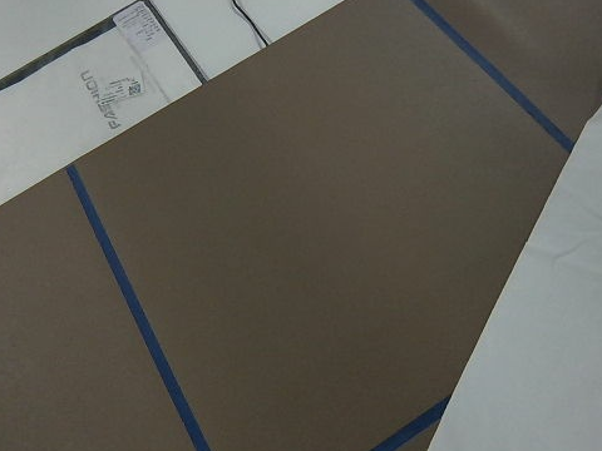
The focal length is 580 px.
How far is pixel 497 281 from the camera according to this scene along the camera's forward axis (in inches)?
18.55

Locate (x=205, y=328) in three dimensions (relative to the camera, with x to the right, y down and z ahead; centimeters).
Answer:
(-8.2, 8.9, 50.5)

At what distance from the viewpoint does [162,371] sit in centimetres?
49.7

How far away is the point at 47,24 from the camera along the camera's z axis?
85.9cm

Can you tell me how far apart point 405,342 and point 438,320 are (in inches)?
1.27

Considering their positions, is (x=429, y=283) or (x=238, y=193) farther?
(x=238, y=193)

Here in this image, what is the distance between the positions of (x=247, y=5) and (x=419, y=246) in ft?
1.560

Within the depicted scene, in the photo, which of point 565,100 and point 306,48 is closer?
point 565,100

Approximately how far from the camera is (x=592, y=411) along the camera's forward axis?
417 millimetres

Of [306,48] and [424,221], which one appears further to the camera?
[306,48]

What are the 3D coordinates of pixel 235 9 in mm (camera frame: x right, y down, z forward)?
(-90, -297, 803)

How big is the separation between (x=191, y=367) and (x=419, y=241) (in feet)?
0.723

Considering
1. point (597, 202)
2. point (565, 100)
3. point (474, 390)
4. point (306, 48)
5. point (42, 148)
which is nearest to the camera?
point (474, 390)

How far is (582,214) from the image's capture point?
47.9cm

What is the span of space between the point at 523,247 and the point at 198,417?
300mm

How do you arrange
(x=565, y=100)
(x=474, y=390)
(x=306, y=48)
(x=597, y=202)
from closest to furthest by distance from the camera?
1. (x=474, y=390)
2. (x=597, y=202)
3. (x=565, y=100)
4. (x=306, y=48)

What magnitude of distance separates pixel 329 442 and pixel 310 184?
0.226m

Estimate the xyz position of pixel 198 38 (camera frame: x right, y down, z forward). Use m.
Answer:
(-0.137, -0.253, 0.792)

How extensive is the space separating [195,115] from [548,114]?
0.345m

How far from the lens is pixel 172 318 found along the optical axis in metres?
0.515

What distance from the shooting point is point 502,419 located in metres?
0.427

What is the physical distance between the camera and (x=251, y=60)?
61.9 centimetres

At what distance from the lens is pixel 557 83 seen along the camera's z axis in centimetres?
53.7
